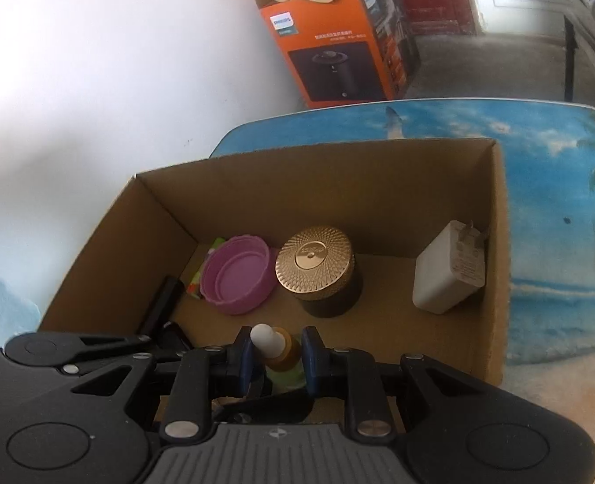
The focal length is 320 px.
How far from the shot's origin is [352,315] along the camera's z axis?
239 mm

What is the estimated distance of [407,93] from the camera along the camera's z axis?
1200 millimetres

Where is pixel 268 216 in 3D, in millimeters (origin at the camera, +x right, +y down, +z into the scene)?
(-23, -21, 268)

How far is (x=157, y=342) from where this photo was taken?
0.295 metres

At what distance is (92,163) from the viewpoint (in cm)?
75.2

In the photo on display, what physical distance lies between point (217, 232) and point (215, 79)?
0.944 meters

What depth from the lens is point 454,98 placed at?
1.153 ft

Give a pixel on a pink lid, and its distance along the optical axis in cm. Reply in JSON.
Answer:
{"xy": [237, 279], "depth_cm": 29.0}

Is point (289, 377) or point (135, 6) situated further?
point (135, 6)

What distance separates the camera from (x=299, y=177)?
21.9 centimetres

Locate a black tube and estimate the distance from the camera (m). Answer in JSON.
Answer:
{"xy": [162, 303], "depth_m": 0.307}

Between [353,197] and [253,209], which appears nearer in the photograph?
[353,197]

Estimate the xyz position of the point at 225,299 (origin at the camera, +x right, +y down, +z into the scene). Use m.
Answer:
(-0.063, 0.050, 0.284)

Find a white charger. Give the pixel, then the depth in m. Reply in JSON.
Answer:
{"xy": [449, 266], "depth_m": 0.176}

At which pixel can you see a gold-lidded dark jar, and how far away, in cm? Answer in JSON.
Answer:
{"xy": [319, 270], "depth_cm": 22.2}

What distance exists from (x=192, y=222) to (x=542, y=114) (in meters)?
0.413

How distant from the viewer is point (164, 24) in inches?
32.75

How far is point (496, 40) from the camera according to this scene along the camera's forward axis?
1219 mm

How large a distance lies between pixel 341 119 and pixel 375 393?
1.296 ft

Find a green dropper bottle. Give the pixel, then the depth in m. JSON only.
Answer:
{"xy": [281, 359], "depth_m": 0.129}

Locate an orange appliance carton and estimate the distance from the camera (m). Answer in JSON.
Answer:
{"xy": [334, 43], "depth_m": 1.039}

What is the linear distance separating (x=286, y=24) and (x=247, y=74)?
0.255 meters

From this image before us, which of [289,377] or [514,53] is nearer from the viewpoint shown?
[289,377]
